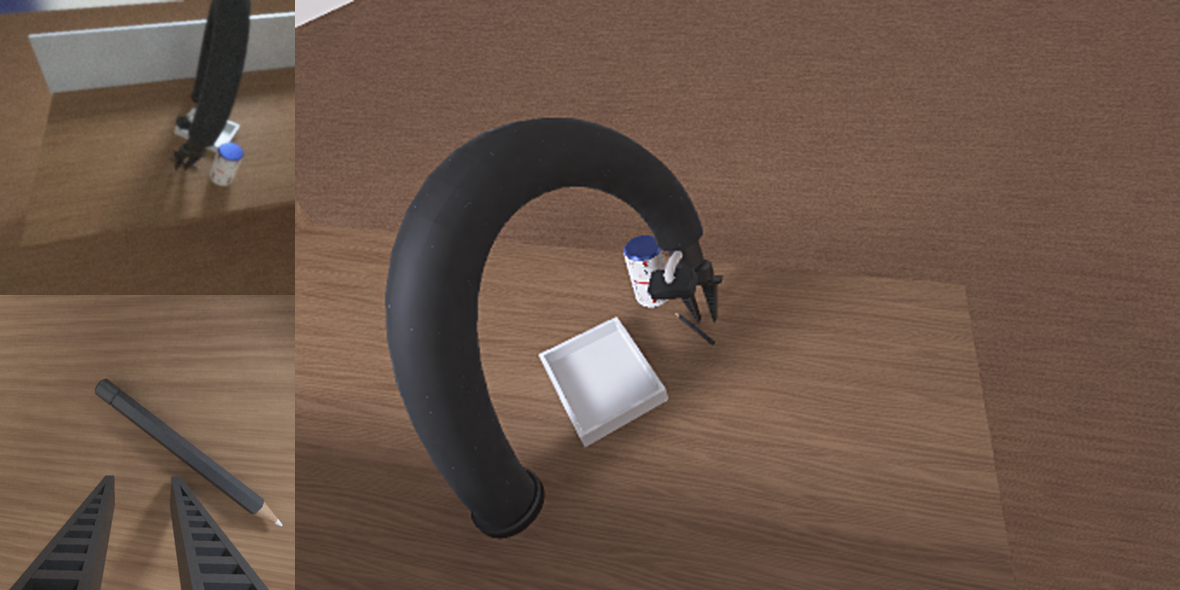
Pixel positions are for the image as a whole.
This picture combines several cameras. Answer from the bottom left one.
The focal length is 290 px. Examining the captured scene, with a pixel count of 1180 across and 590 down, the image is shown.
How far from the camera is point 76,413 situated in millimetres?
140

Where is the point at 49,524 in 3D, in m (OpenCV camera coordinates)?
(-0.053, 0.044, 0.155)

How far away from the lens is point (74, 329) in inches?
5.20

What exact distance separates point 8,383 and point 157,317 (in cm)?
8.1

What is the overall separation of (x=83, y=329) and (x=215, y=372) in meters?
0.063

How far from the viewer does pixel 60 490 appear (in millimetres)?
150

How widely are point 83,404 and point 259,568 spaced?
0.373 ft

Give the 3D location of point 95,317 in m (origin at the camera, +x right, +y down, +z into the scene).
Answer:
(-0.023, -0.056, 0.129)

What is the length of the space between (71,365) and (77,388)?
0.011 meters

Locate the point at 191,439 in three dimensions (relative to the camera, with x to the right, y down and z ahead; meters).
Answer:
(0.020, -0.001, 0.131)

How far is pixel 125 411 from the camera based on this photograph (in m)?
0.126

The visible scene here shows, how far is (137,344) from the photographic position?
12.8cm

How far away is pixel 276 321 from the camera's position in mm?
116

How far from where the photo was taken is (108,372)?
0.133 m

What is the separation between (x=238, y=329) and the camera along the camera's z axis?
0.119 meters

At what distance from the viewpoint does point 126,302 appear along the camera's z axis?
12.5 cm
